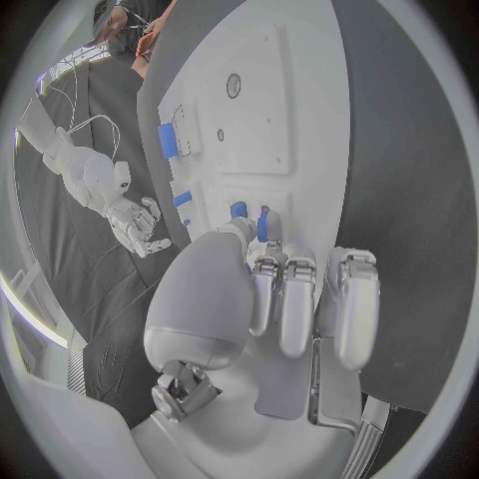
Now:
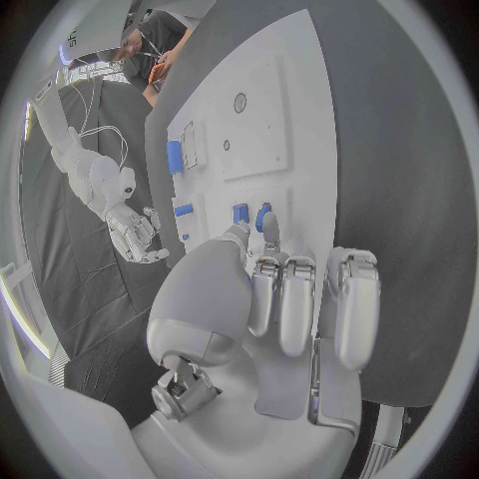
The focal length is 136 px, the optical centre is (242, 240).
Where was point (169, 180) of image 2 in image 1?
[165, 164]
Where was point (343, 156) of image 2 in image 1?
[355, 166]
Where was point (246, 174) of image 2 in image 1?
[244, 170]
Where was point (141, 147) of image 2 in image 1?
[135, 123]
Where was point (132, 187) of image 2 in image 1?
[127, 181]
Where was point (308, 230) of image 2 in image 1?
[309, 238]
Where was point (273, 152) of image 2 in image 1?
[273, 151]
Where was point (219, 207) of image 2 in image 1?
[217, 197]
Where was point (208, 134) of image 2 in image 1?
[200, 119]
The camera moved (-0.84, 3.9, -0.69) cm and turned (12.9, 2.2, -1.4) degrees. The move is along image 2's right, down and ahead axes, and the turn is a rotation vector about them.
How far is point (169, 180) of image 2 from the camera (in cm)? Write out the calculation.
In image 1: (165, 164)
Lens distortion: too large to triangulate
Depth ≈ 38.0 cm
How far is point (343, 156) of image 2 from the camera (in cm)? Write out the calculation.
In image 1: (355, 166)
Lens distortion: too large to triangulate
Depth ≈ 9.8 cm
